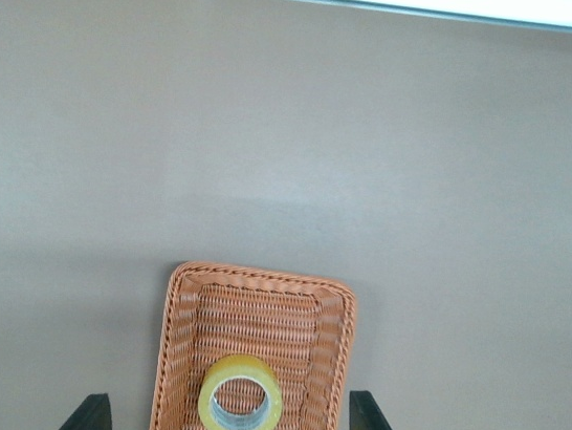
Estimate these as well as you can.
1. from the fingertips, is the basket seen at (290, 320) under 180 millimetres away
no
2. from the fingertips, is the tape seen at (235, 428) under 200 millimetres away
no
